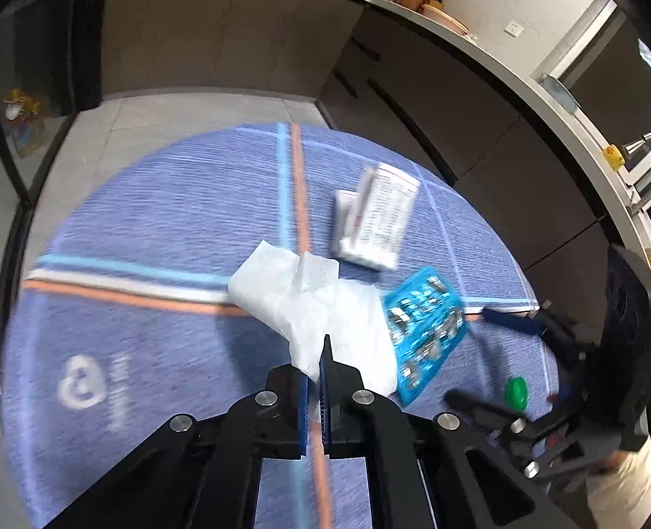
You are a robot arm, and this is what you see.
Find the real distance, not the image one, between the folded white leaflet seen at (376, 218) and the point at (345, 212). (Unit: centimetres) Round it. 3 centimetres
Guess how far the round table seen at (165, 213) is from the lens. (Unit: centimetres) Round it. 15 centimetres
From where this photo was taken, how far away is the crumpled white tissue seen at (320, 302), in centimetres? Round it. 13 centimetres
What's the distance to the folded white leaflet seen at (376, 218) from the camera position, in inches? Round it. 7 inches
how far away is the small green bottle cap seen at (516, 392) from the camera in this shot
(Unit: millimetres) 193 millimetres
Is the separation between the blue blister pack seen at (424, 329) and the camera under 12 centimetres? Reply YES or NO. NO
